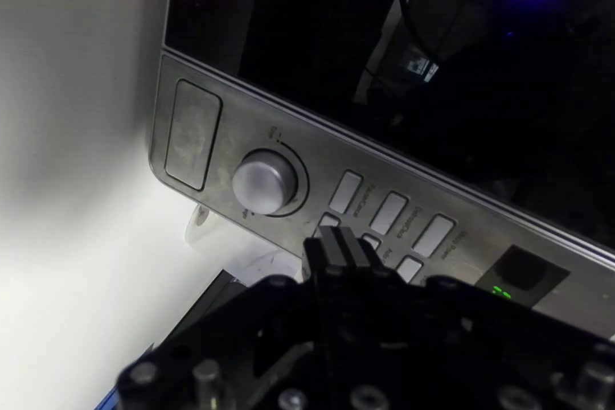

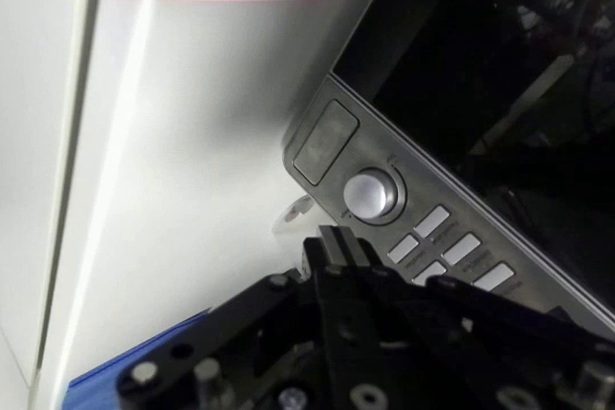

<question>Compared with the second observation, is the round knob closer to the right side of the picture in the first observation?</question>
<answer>No</answer>
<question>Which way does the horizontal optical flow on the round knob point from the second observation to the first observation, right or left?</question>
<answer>Left</answer>
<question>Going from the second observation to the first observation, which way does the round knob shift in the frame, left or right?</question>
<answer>Left</answer>
